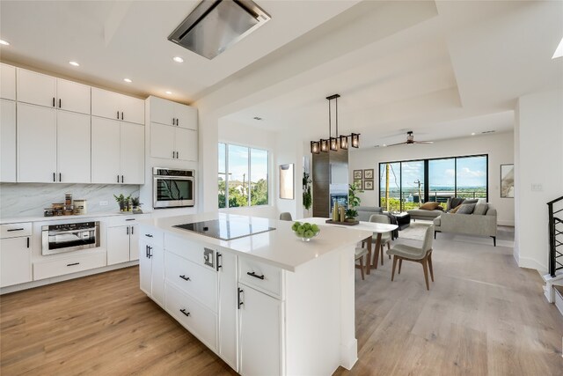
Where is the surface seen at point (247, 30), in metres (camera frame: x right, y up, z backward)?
(-0.30, 1.40, -2.13)

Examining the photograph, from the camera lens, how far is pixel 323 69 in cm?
268

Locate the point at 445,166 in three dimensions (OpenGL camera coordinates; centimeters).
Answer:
(590, 76, -863)

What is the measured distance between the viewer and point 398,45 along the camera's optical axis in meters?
2.25

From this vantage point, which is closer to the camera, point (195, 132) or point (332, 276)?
point (332, 276)

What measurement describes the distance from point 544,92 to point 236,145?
558 cm

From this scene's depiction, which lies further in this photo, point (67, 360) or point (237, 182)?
point (237, 182)

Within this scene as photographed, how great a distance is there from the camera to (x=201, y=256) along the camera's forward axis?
185 centimetres

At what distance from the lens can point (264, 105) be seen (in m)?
4.77

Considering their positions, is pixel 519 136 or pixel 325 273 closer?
pixel 325 273

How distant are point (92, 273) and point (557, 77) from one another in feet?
22.2

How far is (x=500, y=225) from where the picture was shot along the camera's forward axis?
7.36 metres

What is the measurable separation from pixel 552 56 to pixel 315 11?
256 centimetres

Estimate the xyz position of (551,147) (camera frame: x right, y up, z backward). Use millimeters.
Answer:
(3828, 575, -3406)

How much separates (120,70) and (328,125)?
4.01 m

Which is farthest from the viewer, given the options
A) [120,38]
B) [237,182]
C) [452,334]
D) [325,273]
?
[237,182]

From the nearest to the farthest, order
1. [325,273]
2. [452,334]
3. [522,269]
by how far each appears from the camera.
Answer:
1. [325,273]
2. [452,334]
3. [522,269]

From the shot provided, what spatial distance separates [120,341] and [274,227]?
62.4 inches

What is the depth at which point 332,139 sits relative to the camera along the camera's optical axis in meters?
4.45

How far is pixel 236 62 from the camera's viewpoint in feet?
9.39

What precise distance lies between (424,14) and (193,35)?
1957mm

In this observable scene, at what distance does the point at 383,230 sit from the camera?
3.05m

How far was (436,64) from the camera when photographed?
3.25m
